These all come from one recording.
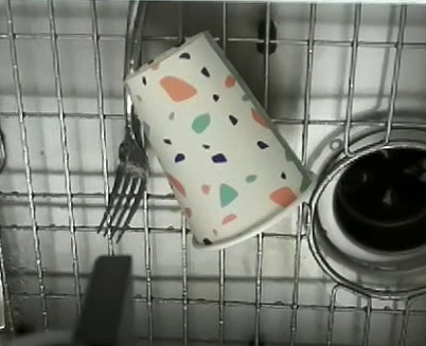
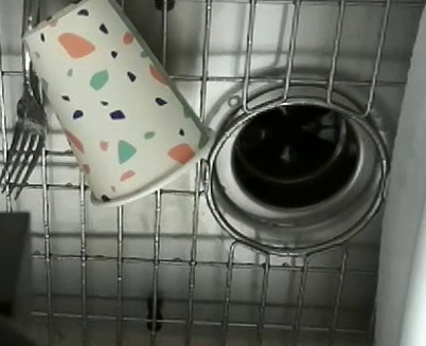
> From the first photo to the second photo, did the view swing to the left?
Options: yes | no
no
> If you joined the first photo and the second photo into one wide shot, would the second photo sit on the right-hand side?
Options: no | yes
yes
